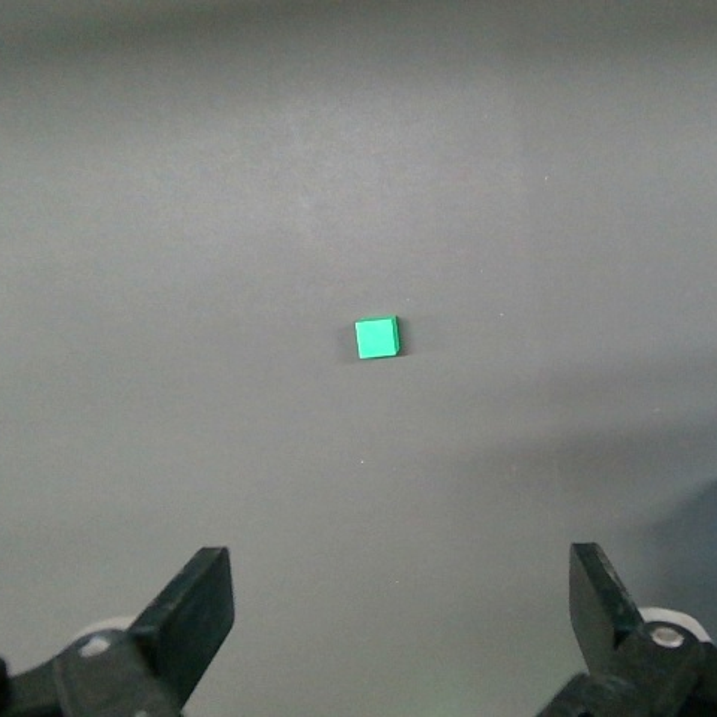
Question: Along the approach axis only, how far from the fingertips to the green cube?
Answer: I'd say 0.411 metres.

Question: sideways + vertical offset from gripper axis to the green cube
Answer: Roughly 0.051 metres left and 0.055 metres up.

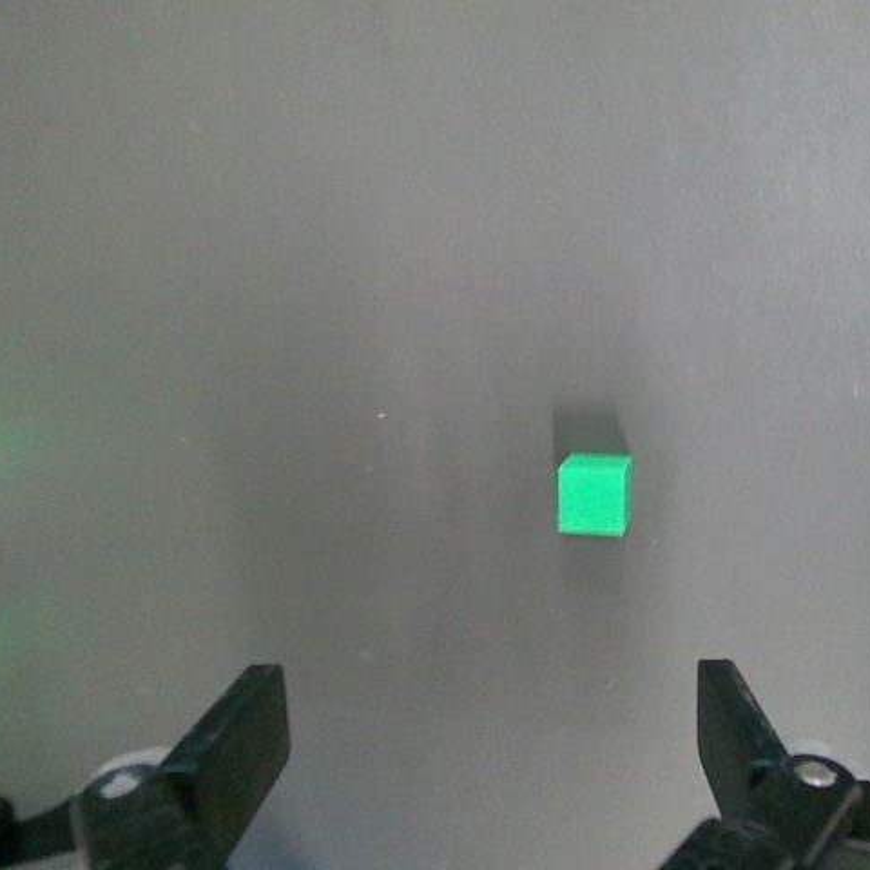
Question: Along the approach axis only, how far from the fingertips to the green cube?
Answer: I'd say 0.212 metres.

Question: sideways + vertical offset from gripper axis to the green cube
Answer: Roughly 0.040 metres right and 0.023 metres up.

